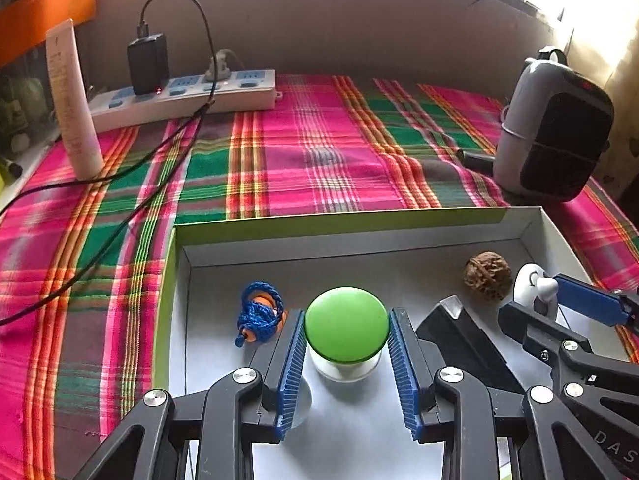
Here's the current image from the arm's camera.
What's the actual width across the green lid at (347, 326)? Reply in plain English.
The green lid at (347, 326) is roughly 31 millimetres across.
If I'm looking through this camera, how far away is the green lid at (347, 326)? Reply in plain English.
The depth of the green lid at (347, 326) is 109 millimetres.
